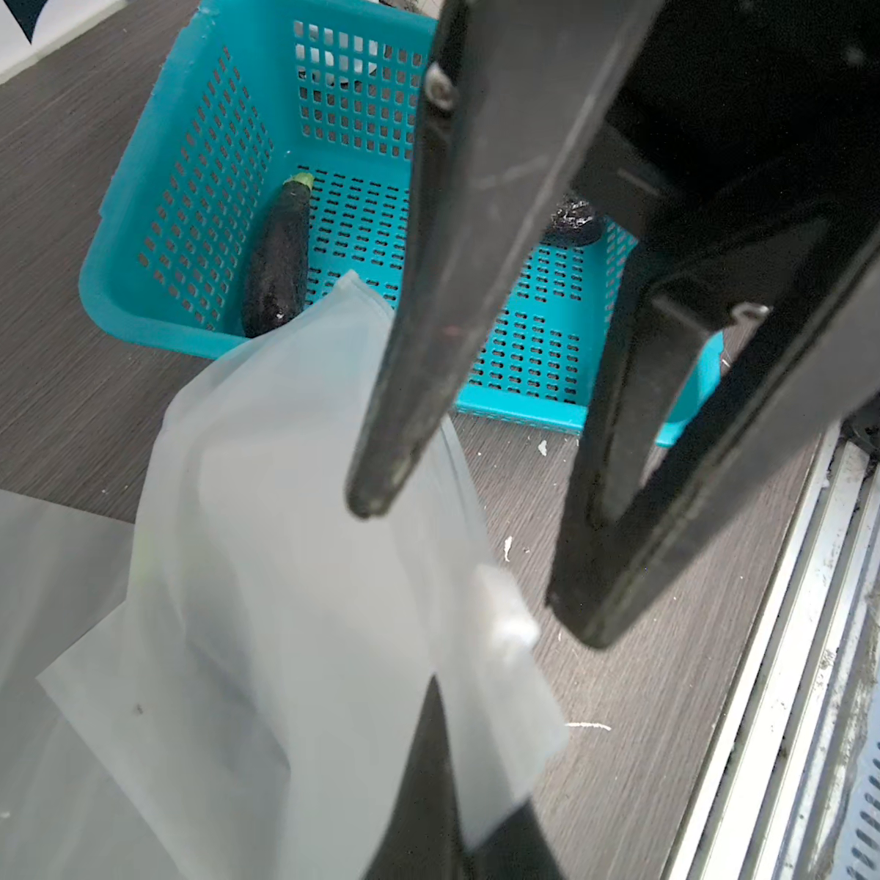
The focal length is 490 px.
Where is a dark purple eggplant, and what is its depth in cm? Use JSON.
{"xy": [275, 288], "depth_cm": 32.9}
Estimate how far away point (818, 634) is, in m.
0.358
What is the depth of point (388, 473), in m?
0.082
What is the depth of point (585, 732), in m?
0.314
